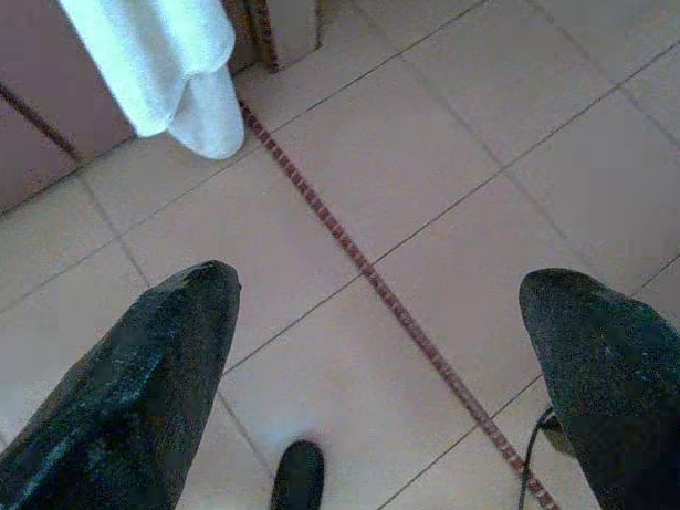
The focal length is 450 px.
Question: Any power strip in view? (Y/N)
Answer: N

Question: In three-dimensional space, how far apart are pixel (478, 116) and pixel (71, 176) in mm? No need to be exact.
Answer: ~745 mm

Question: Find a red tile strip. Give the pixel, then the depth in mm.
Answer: (347, 243), 764 mm

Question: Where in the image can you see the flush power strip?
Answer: not in this picture

